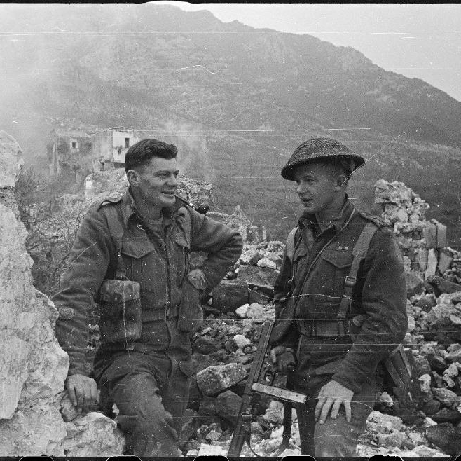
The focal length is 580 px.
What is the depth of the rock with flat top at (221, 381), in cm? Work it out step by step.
Edges: (198, 387), (243, 365)
Actual size ≈ 35.3 cm
Size in pixels = √((243 − 198)² + (387 − 365)²) = 50 px
Depth = focal length × actual size ÷ size in pixels = 580 × 35.3 ÷ 50 = 409.5 cm
